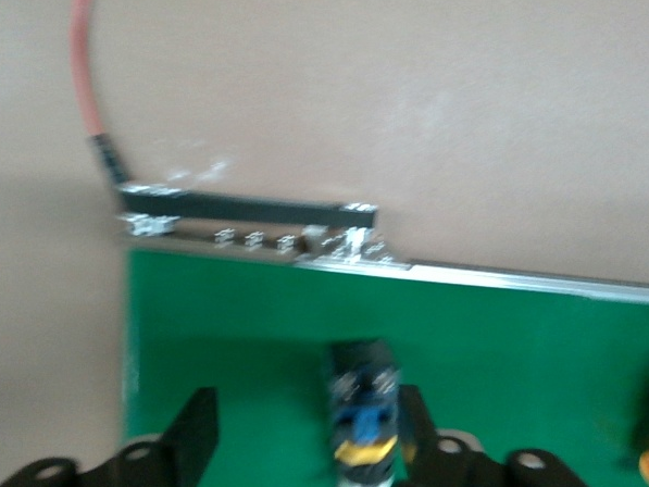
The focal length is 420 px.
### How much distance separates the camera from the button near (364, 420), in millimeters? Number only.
190

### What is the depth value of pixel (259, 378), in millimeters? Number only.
208

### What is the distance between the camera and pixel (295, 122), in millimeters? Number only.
250

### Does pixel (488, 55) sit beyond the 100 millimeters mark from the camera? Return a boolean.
true

